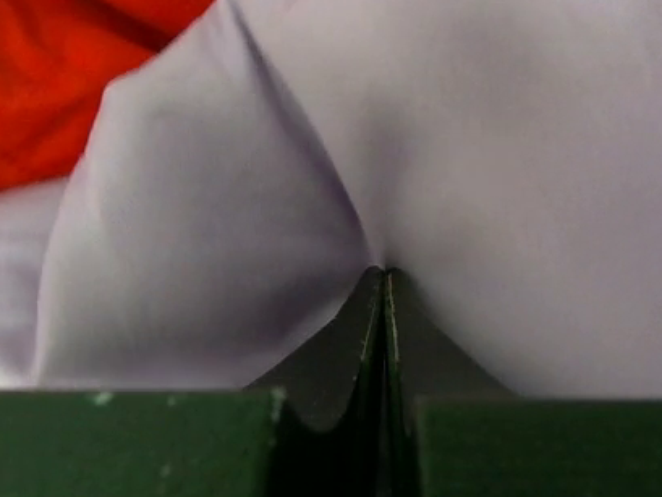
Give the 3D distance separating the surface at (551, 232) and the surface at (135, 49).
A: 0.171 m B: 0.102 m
B
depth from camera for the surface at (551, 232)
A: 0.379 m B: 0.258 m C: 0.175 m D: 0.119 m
D
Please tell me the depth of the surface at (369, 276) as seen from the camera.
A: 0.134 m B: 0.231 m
A
